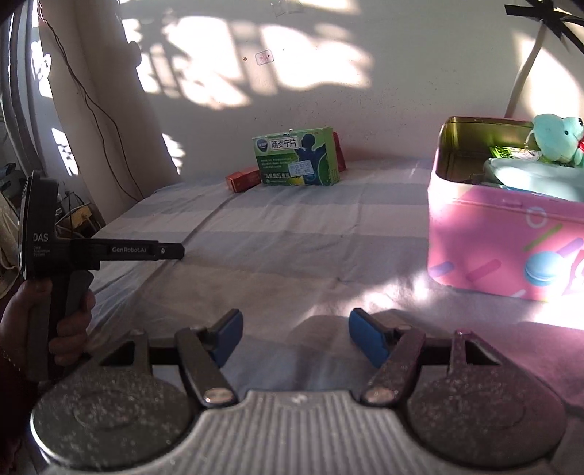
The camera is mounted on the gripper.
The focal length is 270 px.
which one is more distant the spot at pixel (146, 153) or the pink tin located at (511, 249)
It would be the spot at pixel (146, 153).

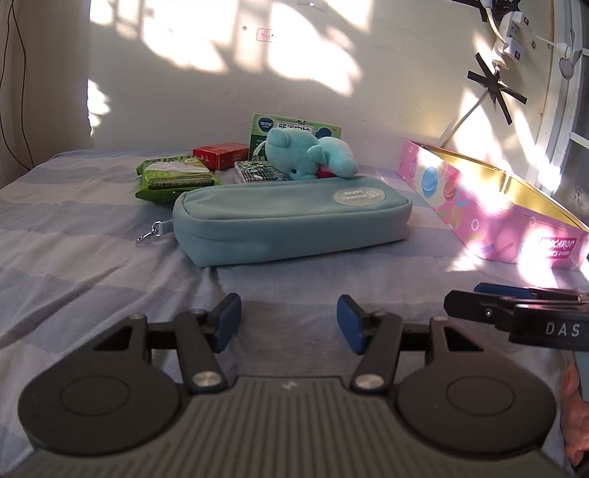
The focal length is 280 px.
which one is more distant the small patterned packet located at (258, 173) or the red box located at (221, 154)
It would be the red box.

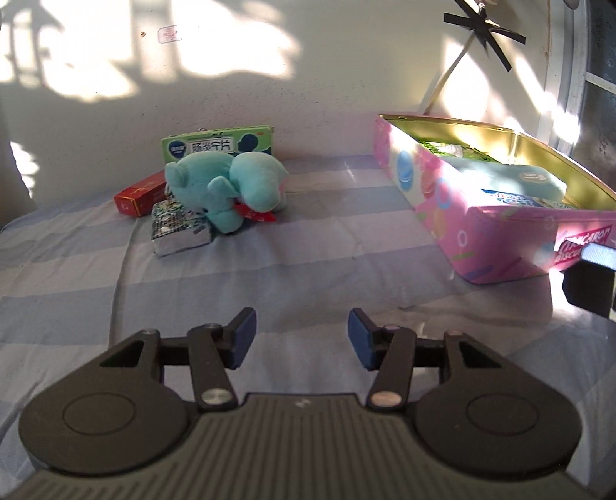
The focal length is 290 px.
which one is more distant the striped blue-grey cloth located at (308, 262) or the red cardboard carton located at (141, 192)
It would be the red cardboard carton.

